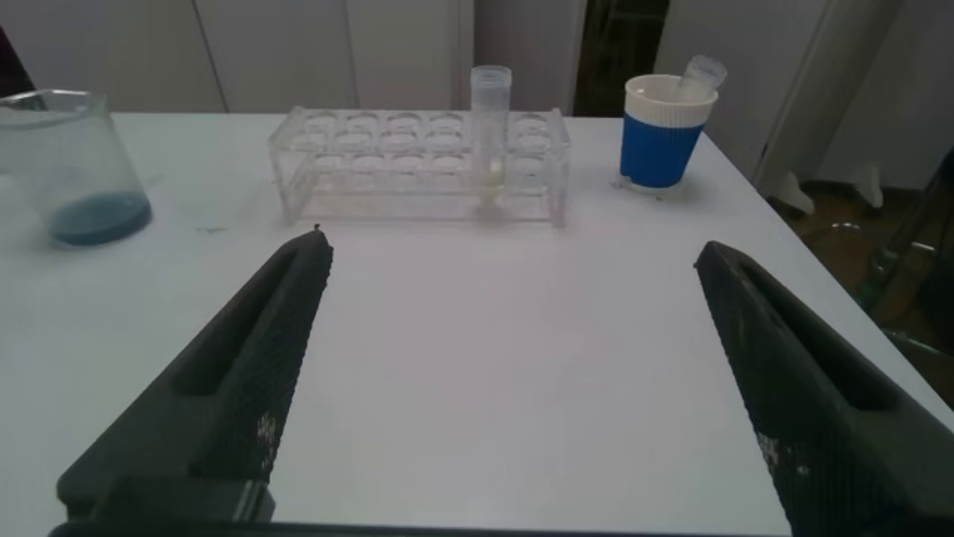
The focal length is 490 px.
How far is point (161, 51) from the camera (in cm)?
124.9
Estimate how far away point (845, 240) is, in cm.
157.1
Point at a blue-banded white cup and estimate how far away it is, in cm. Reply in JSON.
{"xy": [664, 120], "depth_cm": 40.6}
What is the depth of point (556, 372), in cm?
29.2
